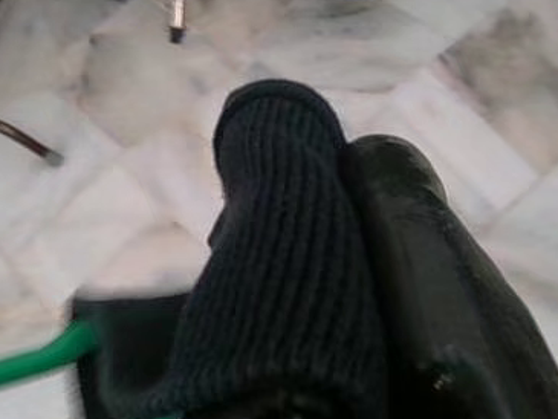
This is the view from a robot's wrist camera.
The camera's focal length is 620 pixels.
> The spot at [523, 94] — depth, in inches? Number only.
45.8
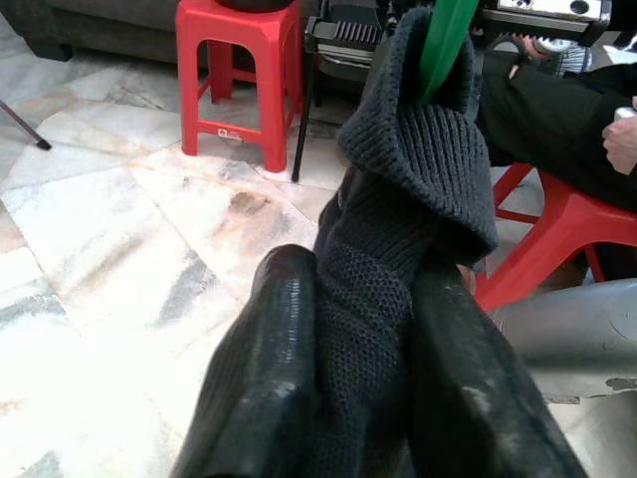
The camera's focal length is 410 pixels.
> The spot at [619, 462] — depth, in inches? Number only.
34.8
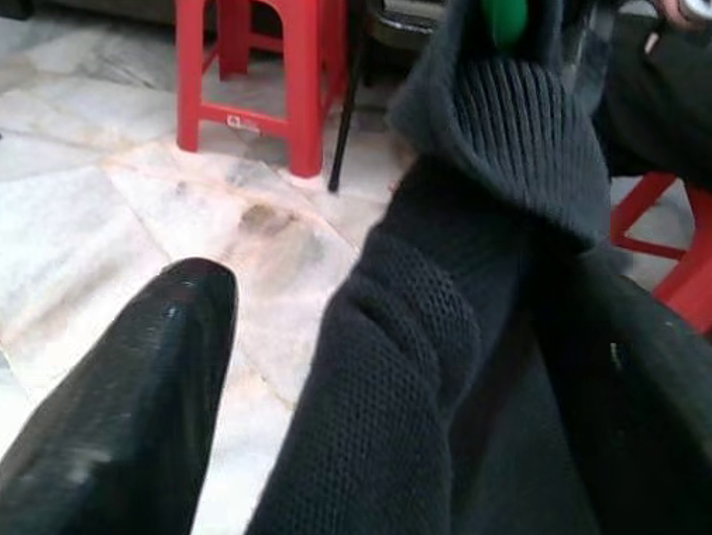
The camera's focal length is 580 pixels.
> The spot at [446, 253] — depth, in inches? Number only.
3.2
